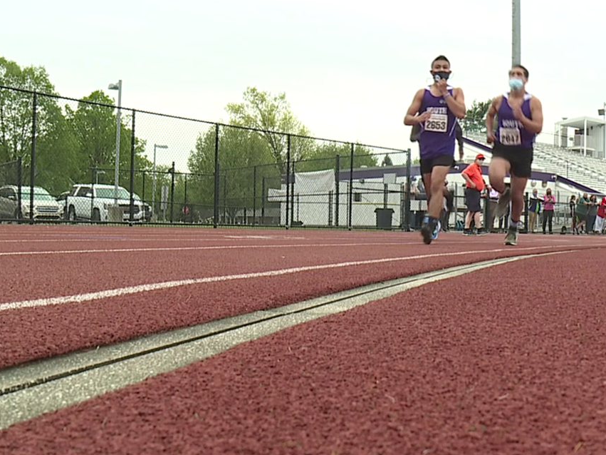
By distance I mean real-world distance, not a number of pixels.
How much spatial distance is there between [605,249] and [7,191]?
13.2 meters

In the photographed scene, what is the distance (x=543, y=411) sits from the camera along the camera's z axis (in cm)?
113

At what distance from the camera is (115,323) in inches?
80.3

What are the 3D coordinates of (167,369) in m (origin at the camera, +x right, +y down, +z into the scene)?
(-0.30, 0.31, 1.54)

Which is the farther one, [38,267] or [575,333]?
[38,267]

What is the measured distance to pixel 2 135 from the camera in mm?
37840

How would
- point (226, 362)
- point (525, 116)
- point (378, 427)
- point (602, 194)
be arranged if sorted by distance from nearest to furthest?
point (378, 427)
point (226, 362)
point (525, 116)
point (602, 194)

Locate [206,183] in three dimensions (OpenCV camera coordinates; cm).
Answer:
(-324, -148, 2342)

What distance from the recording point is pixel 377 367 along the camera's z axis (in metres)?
1.49

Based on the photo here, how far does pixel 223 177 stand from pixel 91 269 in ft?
75.7

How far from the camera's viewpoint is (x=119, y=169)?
2351cm

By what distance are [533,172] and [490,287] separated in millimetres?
39812

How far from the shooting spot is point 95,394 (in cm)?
133

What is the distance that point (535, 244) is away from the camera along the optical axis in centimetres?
924

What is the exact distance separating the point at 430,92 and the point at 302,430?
6.61 m

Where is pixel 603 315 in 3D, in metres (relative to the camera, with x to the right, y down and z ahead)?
(0.99, 0.29, 2.26)

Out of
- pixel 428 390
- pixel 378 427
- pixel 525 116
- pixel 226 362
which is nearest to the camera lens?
pixel 378 427

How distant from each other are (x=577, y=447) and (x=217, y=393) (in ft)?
2.09

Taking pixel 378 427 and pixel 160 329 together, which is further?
pixel 160 329

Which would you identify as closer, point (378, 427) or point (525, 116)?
point (378, 427)

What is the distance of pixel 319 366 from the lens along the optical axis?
1.52 m

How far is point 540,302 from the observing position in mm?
2613

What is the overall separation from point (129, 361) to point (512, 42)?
1284 centimetres
